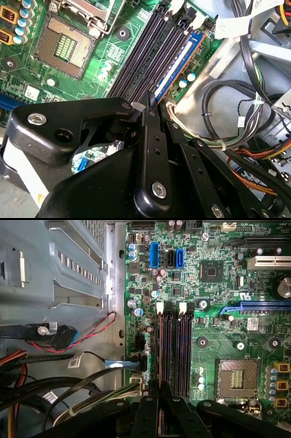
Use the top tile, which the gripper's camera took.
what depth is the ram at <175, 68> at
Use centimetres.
Around 15.4 cm.
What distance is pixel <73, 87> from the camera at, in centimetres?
Around 17.7 cm.
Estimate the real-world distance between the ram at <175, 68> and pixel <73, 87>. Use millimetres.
Around 99 mm.
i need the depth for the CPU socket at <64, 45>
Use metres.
Around 0.157 m.
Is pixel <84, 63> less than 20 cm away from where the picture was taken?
Yep.
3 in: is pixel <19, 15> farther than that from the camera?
Yep.
